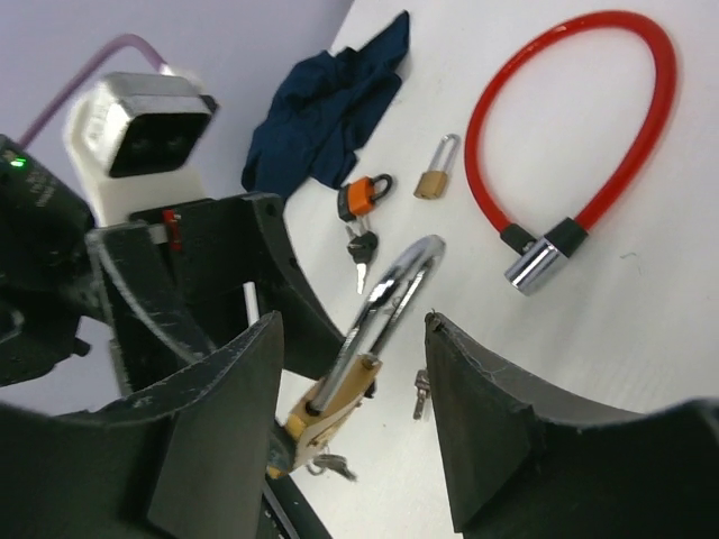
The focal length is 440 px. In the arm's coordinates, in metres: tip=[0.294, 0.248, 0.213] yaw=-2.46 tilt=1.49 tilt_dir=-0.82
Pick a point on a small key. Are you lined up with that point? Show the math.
Small key: at (418, 414)
Where the gripper would land, going straight down: (582, 422)
Error right in the picture ≈ -0.122 m
Error up in the picture ≈ 0.027 m
Picture right, in the arm's axes = (cos(yaw), sin(yaw)) = (cos(-2.46), sin(-2.46)) = (-0.777, -0.630)
Picture up, in the arm's axes = (-sin(yaw), cos(yaw)) = (0.630, -0.777)
Move = error right × picture right + error up × picture up = -0.122 × (-0.777, -0.630) + 0.027 × (0.630, -0.777) = (0.112, 0.056) m
New position = tip + move = (0.294, 0.248) + (0.112, 0.056) = (0.406, 0.304) m
Distance to move = √(0.112² + 0.056²) = 0.125 m
Lined up (within 0.02 m)? 0.125 ≥ 0.02, so no
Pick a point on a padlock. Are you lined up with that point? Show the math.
Padlock: at (433, 182)
Where the gripper would land, going straight down: (582, 422)
Error right in the picture ≈ -0.071 m
Error up in the picture ≈ 0.239 m
Picture right, in the arm's axes = (cos(yaw), sin(yaw)) = (cos(-2.46), sin(-2.46)) = (-0.777, -0.630)
Picture up, in the arm's axes = (-sin(yaw), cos(yaw)) = (0.630, -0.777)
Move = error right × picture right + error up × picture up = -0.071 × (-0.777, -0.630) + 0.239 × (0.630, -0.777) = (0.206, -0.141) m
New position = tip + move = (0.294, 0.248) + (0.206, -0.141) = (0.500, 0.107) m
Distance to move = √(0.206² + (-0.141)²) = 0.250 m
Lined up (within 0.02 m)? 0.250 ≥ 0.02, so no
